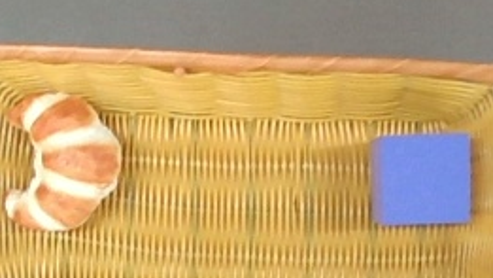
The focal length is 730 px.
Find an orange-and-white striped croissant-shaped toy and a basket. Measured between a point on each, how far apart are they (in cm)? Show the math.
Orange-and-white striped croissant-shaped toy: pixel (76, 161), depth ≈ 50.2 cm
Basket: pixel (235, 237), depth ≈ 55.8 cm
Gap in the image plane ≈ 11.6 cm
Depth gap = 55.8 - 50.2 = 5.6 cm
Straight-line distance = √(gap in the image plane² + depth gap²) = √(11.6² + 5.6²) = 12.9 cm
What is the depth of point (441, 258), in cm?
55.8
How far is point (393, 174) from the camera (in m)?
0.494
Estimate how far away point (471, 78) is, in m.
0.497
